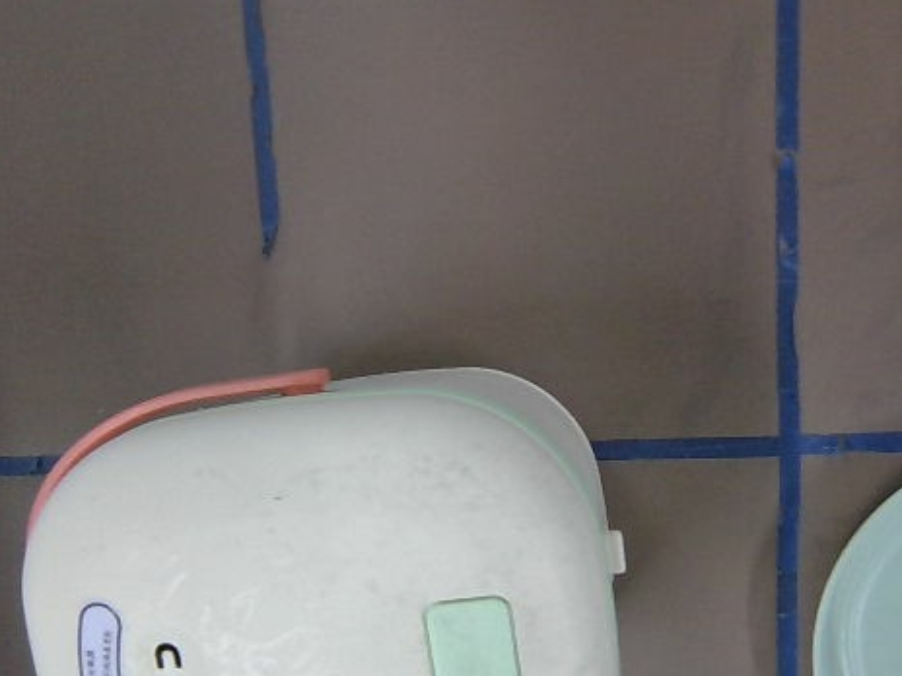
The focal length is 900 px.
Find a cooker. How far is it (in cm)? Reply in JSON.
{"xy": [315, 634], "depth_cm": 26.9}
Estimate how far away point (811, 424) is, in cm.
42.5
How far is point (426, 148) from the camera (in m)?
0.420
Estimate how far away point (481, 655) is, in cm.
26.6
